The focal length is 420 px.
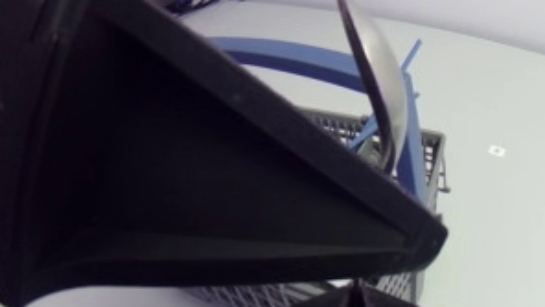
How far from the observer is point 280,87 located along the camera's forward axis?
0.612 metres

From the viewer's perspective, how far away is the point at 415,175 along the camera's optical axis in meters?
0.212

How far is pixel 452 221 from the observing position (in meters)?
0.360

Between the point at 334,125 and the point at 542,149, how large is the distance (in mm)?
257

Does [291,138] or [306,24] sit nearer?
[291,138]

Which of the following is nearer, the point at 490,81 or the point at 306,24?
the point at 490,81

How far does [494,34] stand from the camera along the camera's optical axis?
604 millimetres

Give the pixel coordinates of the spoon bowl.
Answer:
(376, 59)

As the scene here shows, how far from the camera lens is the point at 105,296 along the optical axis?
0.396m

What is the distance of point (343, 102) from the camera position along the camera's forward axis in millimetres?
549

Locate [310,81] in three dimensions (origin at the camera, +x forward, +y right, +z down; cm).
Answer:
(60.7, 5.3, -10.5)

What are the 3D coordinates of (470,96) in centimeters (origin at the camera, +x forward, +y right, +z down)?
(49.8, 25.4, -7.8)

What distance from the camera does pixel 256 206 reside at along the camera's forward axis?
86 millimetres

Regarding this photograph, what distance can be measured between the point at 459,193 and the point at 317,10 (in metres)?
0.558

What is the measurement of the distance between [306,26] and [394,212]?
72.6cm

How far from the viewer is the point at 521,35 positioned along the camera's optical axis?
569 millimetres

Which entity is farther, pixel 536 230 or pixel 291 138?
pixel 536 230

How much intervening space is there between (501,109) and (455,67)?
12.0 cm
